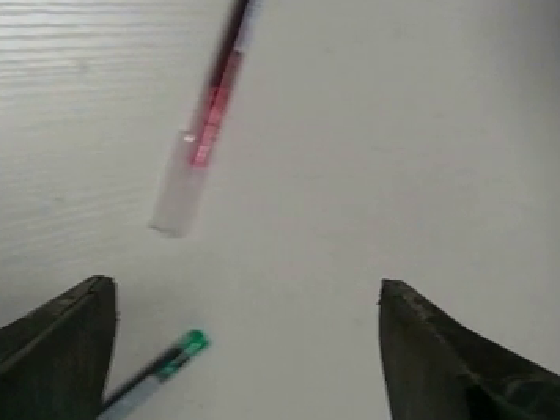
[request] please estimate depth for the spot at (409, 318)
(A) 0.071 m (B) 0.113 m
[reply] B
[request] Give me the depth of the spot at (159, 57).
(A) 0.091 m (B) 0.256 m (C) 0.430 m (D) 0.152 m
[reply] B
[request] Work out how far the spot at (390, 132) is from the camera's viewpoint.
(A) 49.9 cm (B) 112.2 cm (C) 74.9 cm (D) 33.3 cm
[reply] D
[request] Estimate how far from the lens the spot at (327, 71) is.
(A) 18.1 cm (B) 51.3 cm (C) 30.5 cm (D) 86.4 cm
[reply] C
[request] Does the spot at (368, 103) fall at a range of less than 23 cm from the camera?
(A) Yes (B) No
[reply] B
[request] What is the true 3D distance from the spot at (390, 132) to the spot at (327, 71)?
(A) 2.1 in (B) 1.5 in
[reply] A
